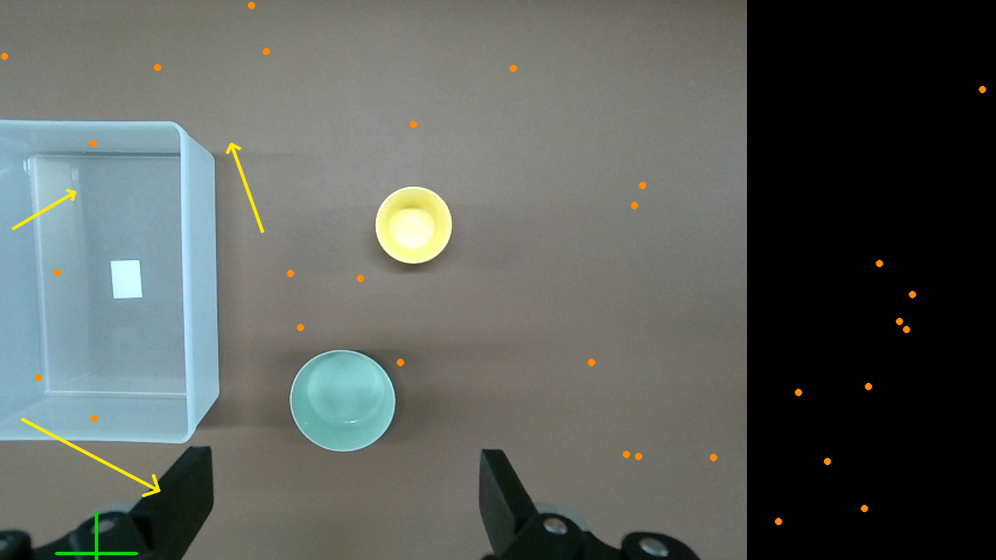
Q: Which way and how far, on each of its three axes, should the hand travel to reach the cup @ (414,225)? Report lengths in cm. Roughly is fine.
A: right 5, up 10, forward 37
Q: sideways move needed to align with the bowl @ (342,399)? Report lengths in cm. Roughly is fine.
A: left 3
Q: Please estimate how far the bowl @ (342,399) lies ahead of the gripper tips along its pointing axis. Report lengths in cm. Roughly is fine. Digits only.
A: 39
